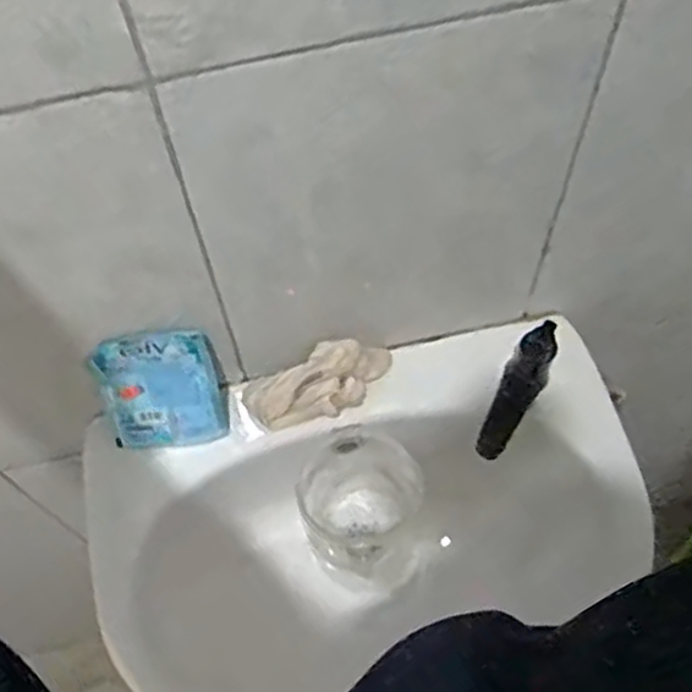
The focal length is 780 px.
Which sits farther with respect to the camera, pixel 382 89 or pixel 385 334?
pixel 385 334

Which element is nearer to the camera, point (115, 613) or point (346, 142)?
point (346, 142)

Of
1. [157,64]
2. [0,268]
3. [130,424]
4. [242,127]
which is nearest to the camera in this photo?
[157,64]

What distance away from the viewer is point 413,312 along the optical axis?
2.145 ft

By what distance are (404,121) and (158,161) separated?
0.141 m

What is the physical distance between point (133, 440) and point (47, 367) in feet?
0.313

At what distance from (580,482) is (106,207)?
42.7 centimetres

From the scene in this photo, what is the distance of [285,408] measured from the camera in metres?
0.632

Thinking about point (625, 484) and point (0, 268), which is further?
point (625, 484)

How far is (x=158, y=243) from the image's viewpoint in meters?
0.501

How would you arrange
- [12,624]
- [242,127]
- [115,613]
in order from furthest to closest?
[12,624] > [115,613] > [242,127]

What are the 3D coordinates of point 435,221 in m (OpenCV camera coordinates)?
(0.062, -0.086, 0.550)

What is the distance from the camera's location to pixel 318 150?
45.7 centimetres

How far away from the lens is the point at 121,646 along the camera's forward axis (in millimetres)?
567

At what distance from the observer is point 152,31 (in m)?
0.367

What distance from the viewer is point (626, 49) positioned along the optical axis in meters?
0.443

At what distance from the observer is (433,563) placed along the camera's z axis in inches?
26.92

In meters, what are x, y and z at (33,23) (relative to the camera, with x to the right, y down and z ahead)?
(-0.139, -0.143, 0.352)

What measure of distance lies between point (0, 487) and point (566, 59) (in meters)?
0.618

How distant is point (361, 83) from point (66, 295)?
24.6 cm

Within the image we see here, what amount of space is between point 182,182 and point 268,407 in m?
0.230

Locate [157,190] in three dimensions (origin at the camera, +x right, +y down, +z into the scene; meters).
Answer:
(-0.110, -0.091, 0.458)

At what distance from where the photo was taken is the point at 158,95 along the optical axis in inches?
15.71
